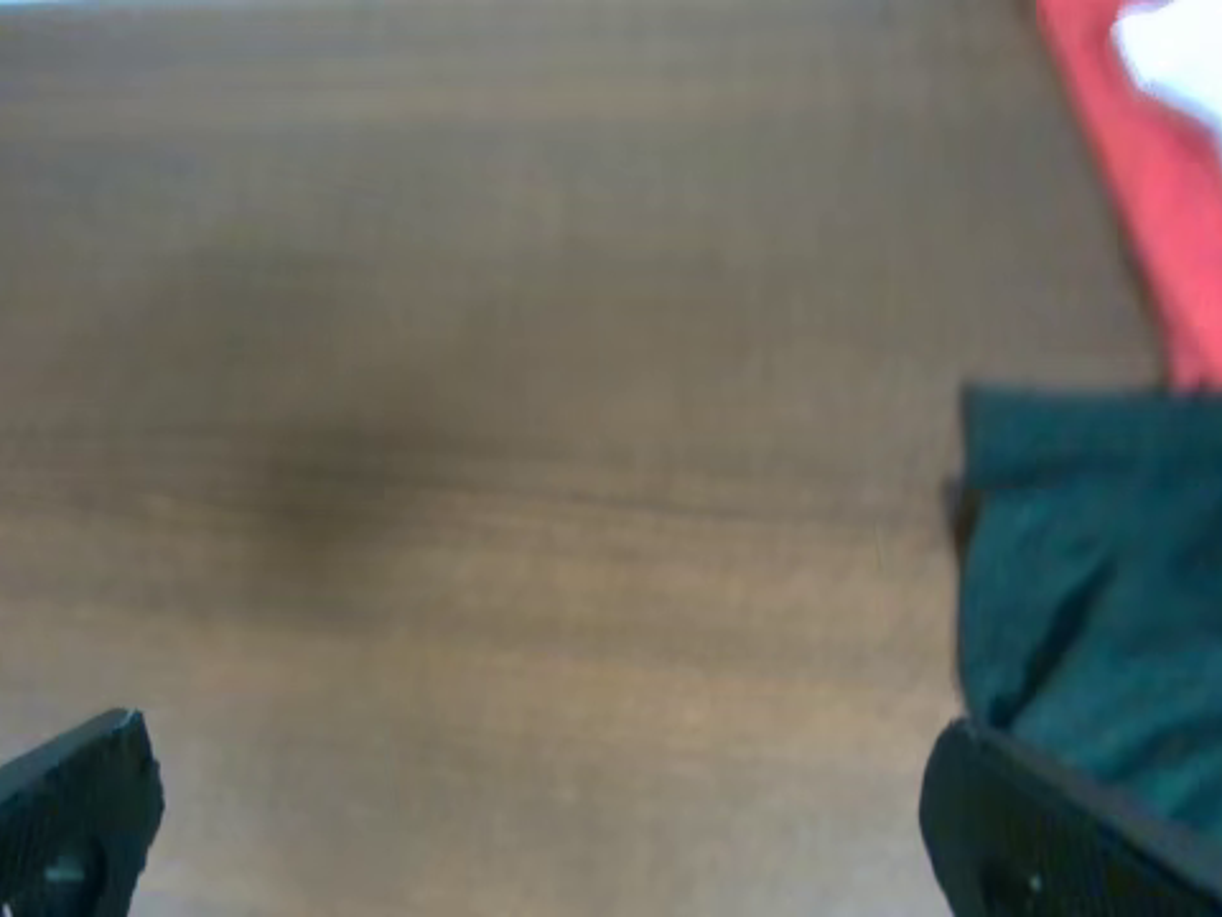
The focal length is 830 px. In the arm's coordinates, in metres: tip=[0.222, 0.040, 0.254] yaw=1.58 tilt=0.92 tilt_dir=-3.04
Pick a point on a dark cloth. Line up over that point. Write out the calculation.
Dark cloth: at (1162, 569)
Going straight down, the gripper lands at: (621, 853)
Gap right in the image: about 0.226 m
Gap up in the image: about 0.105 m
Image right, in the arm's axes = (cos(yaw), sin(yaw)) = (cos(1.58), sin(1.58)) = (-0.009, 1.000)
Image up, in the arm's axes = (-sin(yaw), cos(yaw)) = (-1.000, -0.009)
Move = gap right * image right + gap up * image up = 0.226 * (-0.009, 1.000) + 0.105 * (-1.000, -0.009) = (-0.107, 0.225) m
Goal = tip + move = (0.222, 0.040) + (-0.107, 0.225) = (0.115, 0.265) m
Distance to move = sqrt((-0.107)^2 + 0.225^2) = 0.249 m
Lined up before moving (within 0.02 m)? 0.249 >= 0.02, so no
